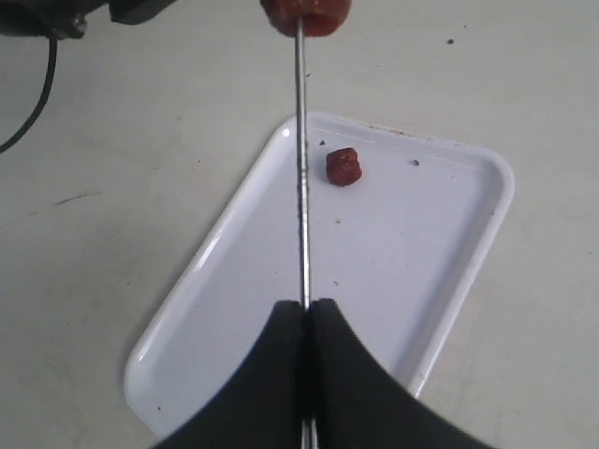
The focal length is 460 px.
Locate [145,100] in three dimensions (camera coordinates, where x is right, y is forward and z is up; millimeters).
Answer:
(-170, 516, 118)

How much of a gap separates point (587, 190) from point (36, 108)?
622 mm

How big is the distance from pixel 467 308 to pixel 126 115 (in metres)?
0.415

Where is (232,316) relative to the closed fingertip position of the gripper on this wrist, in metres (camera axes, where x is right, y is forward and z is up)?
(-0.048, 0.208, -0.045)

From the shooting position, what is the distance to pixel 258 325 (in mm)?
315

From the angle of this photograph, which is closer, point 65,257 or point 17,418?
point 17,418

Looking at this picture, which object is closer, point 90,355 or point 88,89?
point 90,355

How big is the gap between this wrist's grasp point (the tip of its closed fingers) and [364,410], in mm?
51

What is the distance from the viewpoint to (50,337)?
0.399 metres

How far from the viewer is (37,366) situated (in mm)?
388

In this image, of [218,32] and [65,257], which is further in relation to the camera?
[218,32]

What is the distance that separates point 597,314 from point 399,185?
13.7cm

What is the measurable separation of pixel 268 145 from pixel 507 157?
7.22 inches

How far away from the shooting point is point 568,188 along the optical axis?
273 millimetres

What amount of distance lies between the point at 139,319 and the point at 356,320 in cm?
18.0

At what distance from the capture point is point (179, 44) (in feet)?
1.786

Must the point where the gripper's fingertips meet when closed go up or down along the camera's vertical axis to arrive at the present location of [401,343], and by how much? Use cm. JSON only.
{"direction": "down", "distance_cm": 4.6}

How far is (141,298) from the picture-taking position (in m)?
0.376

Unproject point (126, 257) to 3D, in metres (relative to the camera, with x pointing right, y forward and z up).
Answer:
(-0.150, 0.406, -0.045)

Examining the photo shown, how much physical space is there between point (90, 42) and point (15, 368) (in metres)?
0.443

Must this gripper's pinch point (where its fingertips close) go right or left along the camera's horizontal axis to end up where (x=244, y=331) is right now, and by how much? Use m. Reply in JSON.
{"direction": "left", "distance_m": 0.038}

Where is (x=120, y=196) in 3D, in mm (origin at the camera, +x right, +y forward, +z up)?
(-173, 451, 9)

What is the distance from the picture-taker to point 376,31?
16.18 inches

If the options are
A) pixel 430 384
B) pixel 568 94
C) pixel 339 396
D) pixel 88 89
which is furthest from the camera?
pixel 88 89

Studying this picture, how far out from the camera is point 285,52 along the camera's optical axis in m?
0.452

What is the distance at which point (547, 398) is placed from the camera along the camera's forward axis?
0.748 ft

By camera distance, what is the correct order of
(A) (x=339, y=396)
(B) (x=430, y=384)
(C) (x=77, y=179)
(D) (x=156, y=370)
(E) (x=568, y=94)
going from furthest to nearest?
(C) (x=77, y=179)
(D) (x=156, y=370)
(E) (x=568, y=94)
(B) (x=430, y=384)
(A) (x=339, y=396)
